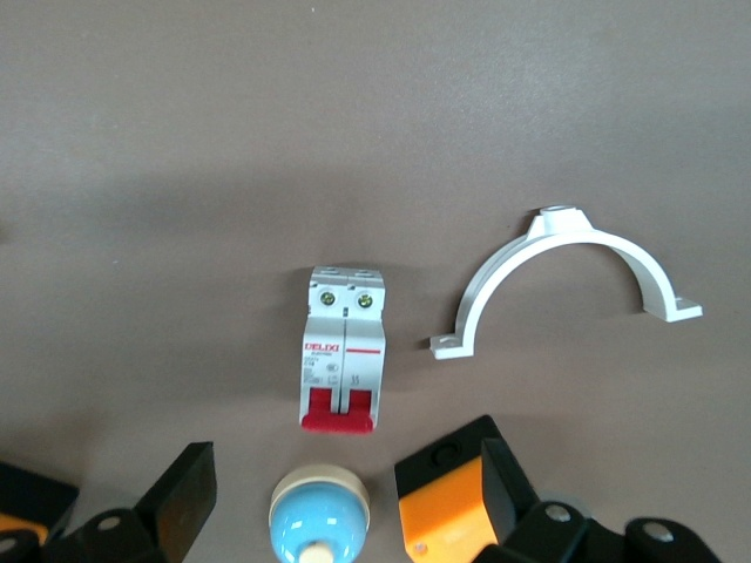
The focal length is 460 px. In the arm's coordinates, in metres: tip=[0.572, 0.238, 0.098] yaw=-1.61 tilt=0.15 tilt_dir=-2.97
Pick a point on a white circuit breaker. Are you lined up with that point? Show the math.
White circuit breaker: pixel (345, 339)
Where the gripper would land: (350, 397)
Offset right in the image ≈ -0.001 m
Offset up in the image ≈ 0.026 m
Image right, in the arm's axes = (cos(yaw), sin(yaw)) = (cos(-1.61), sin(-1.61)) = (-0.039, -0.999)
Image up, in the arm's axes = (-sin(yaw), cos(yaw)) = (0.999, -0.039)
Move = offset right × image right + offset up × image up = -0.001 × (-0.039, -0.999) + 0.026 × (0.999, -0.039) = (0.026, 0.000) m
Goal = tip + move = (0.572, 0.238) + (0.026, 0.000) = (0.598, 0.238) m
Length of the move = √(0.026² + 0.000²) = 0.026 m
Lined up (within 0.02 m)? 0.026 ≥ 0.02, so no
